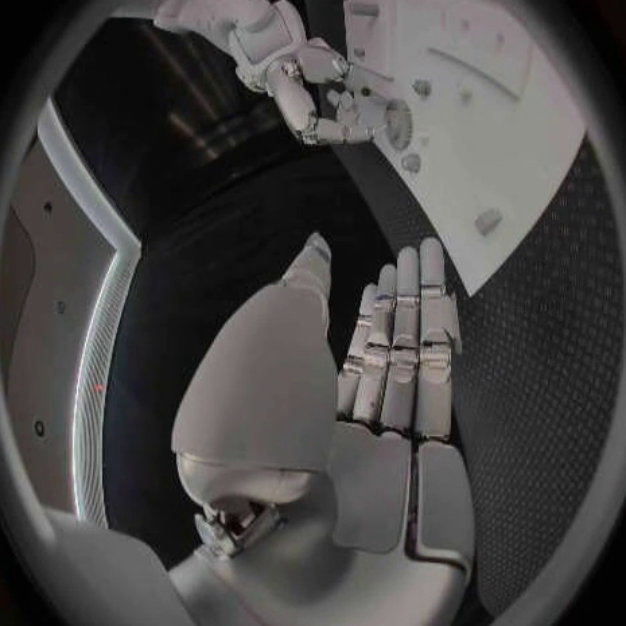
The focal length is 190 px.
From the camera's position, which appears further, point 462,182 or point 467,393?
point 467,393

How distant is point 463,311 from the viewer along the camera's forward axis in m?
0.186

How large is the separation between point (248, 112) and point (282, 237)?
1007 millimetres

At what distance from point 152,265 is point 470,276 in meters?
2.049

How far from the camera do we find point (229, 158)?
53.68 inches

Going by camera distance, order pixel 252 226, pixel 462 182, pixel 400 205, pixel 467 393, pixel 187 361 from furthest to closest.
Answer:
pixel 252 226, pixel 187 361, pixel 400 205, pixel 467 393, pixel 462 182

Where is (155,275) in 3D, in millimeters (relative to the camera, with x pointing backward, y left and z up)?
(-1223, 1351, 256)

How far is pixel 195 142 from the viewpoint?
112.8 centimetres

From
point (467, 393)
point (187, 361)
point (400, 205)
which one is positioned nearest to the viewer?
point (467, 393)

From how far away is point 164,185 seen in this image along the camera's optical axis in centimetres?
126.9

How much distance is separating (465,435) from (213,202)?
80.09 inches

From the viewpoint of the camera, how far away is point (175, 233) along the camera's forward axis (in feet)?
4.765

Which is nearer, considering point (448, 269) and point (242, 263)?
point (448, 269)

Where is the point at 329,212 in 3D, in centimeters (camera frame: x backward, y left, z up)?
(-105.1, -9.7, 49.1)

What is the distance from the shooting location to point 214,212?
55.20 inches

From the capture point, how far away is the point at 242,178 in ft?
5.057

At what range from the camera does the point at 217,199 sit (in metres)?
1.510

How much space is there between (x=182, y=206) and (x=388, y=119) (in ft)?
6.818

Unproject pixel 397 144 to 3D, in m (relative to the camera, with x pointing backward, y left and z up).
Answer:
(-0.226, -0.134, 0.214)

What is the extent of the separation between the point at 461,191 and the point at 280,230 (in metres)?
1.027

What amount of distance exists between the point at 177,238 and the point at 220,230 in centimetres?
59.7

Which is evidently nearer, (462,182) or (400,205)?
(462,182)

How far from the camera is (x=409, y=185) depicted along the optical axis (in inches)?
9.00
